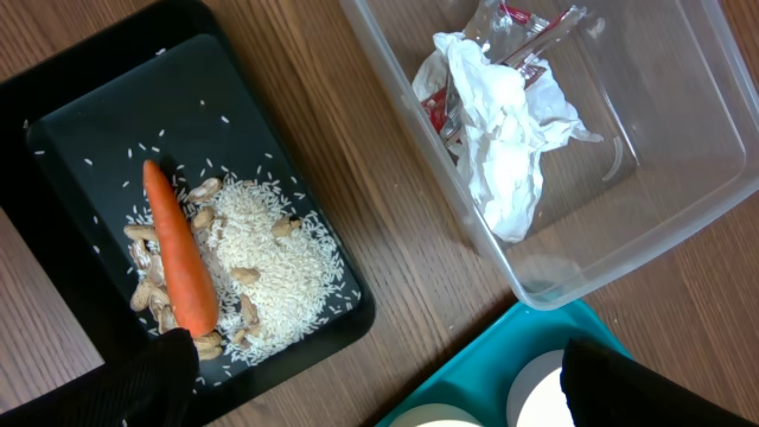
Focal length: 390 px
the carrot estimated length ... 13.4cm
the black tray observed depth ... 29.0cm
